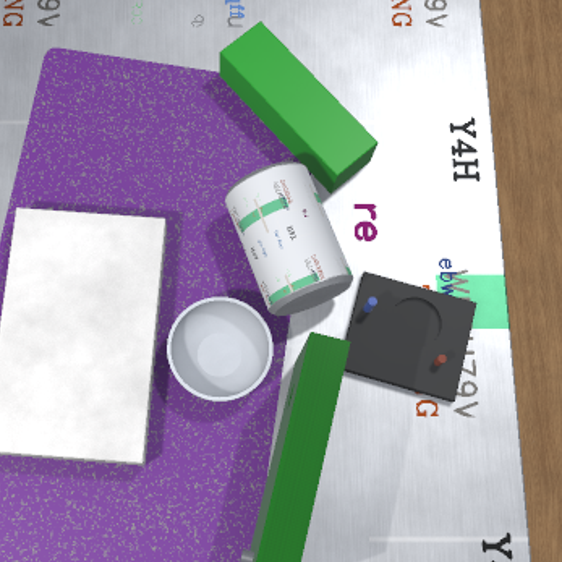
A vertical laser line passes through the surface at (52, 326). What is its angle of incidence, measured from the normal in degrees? ~0°
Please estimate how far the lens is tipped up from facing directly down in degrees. ~16°
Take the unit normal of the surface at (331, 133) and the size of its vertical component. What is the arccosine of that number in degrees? ~0°
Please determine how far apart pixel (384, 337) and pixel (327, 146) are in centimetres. ~16.8 centimeters
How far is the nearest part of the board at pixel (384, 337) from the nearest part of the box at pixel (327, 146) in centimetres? ~7.7 centimeters
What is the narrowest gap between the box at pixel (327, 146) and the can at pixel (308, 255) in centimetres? ~1.5 centimeters
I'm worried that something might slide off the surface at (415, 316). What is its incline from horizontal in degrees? ~0°
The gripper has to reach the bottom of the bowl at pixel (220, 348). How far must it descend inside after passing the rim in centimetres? ~2.8 centimeters
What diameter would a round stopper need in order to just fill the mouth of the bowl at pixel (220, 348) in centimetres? ~8.0 centimeters
